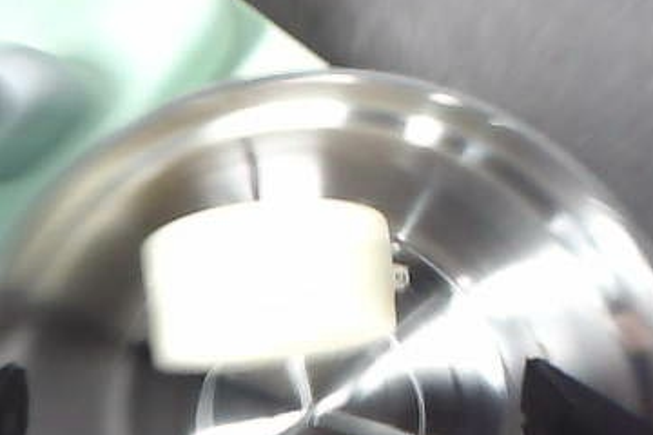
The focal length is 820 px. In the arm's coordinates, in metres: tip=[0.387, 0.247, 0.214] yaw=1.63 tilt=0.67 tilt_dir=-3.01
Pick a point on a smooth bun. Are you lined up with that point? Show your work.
Smooth bun: pixel (263, 280)
Where the gripper would land if lowered straight down: (295, 414)
Gap right in the image ≈ -0.006 m
Gap up in the image ≈ 0.026 m
Image right, in the arm's axes = (cos(yaw), sin(yaw)) = (cos(1.63), sin(1.63)) = (-0.059, 0.998)
Image up, in the arm's axes = (-sin(yaw), cos(yaw)) = (-0.998, -0.059)
Move = gap right × image right + gap up × image up = -0.006 × (-0.059, 0.998) + 0.026 × (-0.998, -0.059) = (-0.026, -0.008) m
New position = tip + move = (0.387, 0.247) + (-0.026, -0.008) = (0.361, 0.239) m
Distance to move = √((-0.026)² + (-0.008)²) = 0.027 m
Lined up (within 0.02 m)? 0.027 ≥ 0.02, so no
